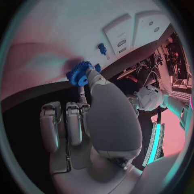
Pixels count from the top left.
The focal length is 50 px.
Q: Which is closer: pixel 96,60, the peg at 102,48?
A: the peg at 102,48
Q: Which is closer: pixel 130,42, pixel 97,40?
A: pixel 97,40
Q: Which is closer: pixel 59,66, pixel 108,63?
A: pixel 59,66
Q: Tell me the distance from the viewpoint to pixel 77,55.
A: 9.7 cm
